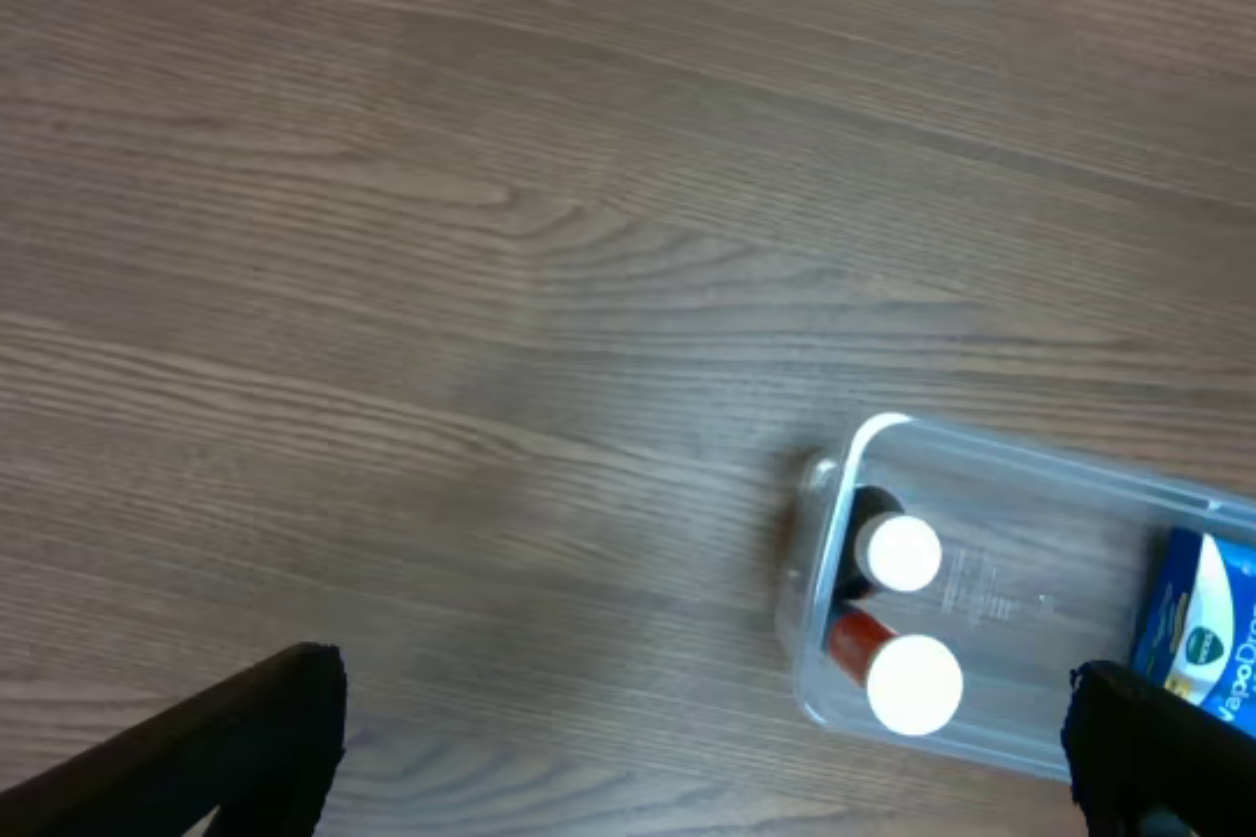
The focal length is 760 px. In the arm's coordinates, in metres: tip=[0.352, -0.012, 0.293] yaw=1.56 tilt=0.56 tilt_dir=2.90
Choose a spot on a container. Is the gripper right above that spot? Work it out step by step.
Container: at (1050, 524)
Spot straight below the gripper: (620, 536)
Gap right in the image ~ 0.239 m
Gap up in the image ~ 0.006 m
Image right, in the arm's axes = (cos(yaw), sin(yaw)) = (cos(1.56), sin(1.56)) = (0.011, 1.000)
Image up, in the arm's axes = (-sin(yaw), cos(yaw)) = (-1.000, 0.011)
Move = gap right * image right + gap up * image up = 0.239 * (0.011, 1.000) + 0.006 * (-1.000, 0.011) = (-0.003, 0.239) m
Goal = tip + move = (0.352, -0.012) + (-0.003, 0.239) = (0.349, 0.227) m
Length of the move = sqrt((-0.003)**2 + 0.239**2) = 0.239 m
Lined up (within 0.02 m)? 0.239 >= 0.02, so no
